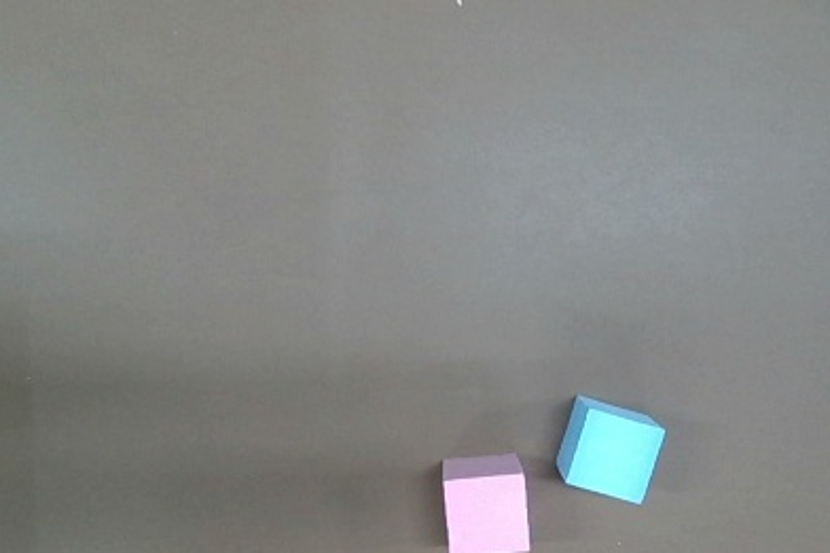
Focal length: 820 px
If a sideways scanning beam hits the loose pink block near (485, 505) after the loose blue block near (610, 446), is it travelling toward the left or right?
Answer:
left
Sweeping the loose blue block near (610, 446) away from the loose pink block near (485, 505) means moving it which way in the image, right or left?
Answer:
right
